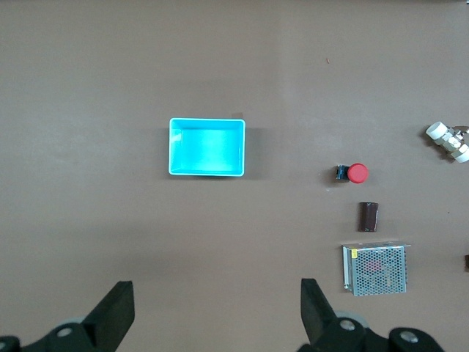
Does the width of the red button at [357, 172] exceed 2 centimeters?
Yep.
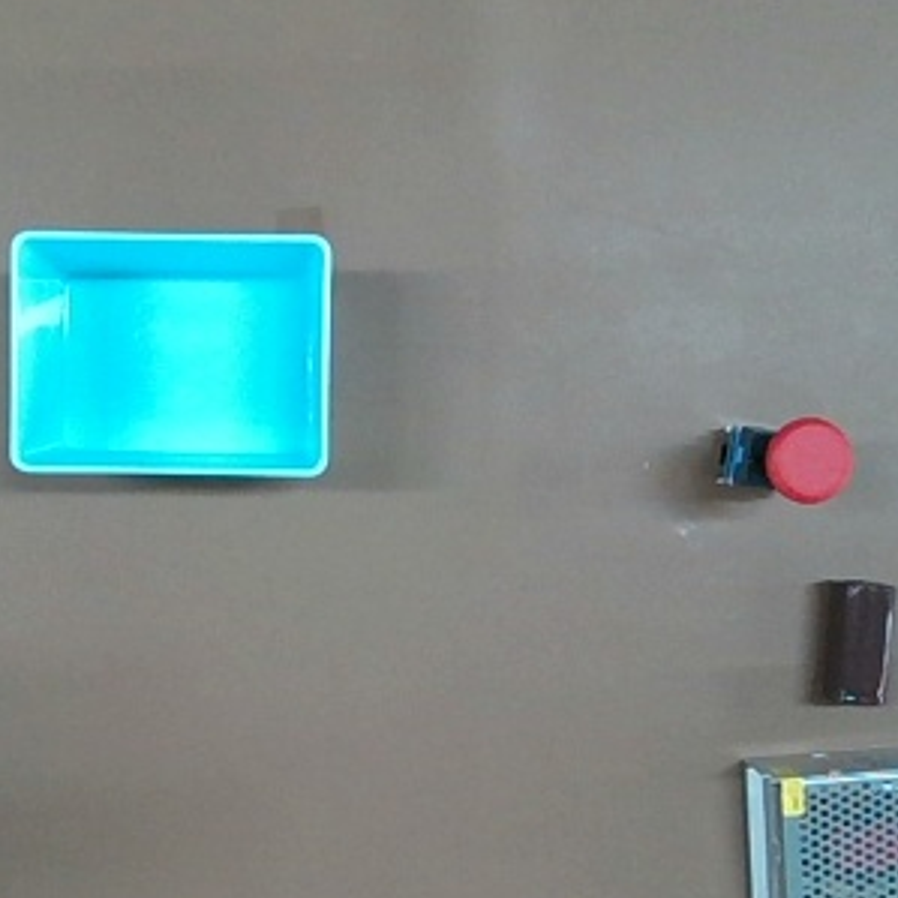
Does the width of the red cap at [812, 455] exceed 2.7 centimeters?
Yep.
